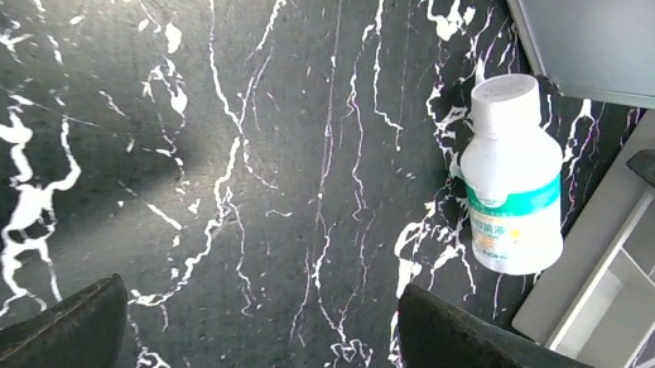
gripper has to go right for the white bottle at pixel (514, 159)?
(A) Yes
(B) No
(A) Yes
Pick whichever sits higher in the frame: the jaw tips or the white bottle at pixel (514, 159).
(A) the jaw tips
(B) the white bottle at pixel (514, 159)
(B) the white bottle at pixel (514, 159)
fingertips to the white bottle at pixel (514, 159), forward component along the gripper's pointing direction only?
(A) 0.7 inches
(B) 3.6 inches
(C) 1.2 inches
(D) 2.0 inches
(B) 3.6 inches
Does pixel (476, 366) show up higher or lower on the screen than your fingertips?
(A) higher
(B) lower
(B) lower
